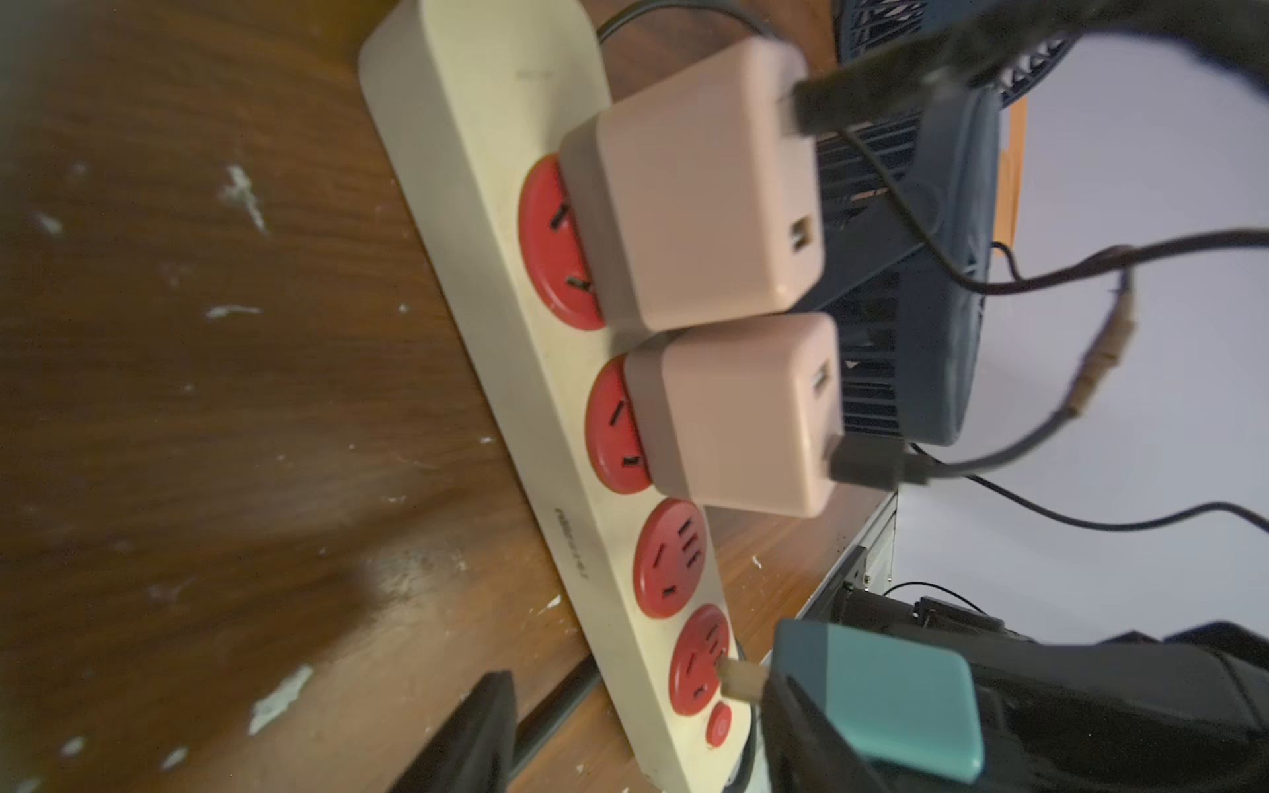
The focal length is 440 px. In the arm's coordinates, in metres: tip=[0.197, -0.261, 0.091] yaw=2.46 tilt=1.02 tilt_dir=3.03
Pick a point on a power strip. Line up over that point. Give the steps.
Power strip: pixel (474, 110)
Going straight down, the gripper lands at: (464, 614)
Gap right in the picture ≈ -0.024 m (measured in the arm's xy plane; from this camera angle, the point appears right of the landing spot)
Gap up in the picture ≈ 0.111 m
Picture right, in the arm's axes = (cos(yaw), sin(yaw)) = (cos(2.46), sin(2.46)) = (-0.777, 0.630)
Picture up, in the arm's axes = (-sin(yaw), cos(yaw)) = (-0.630, -0.777)
Move = gap right · picture right + gap up · picture up = -0.024 · (-0.777, 0.630) + 0.111 · (-0.630, -0.777) = (-0.051, -0.101) m
New position = tip + move = (0.197, -0.261) + (-0.051, -0.101) = (0.146, -0.362) m
Distance to move = √((-0.051)² + (-0.101)²) = 0.113 m
Already lined up (within 0.02 m)? 0.113 ≥ 0.02, so no
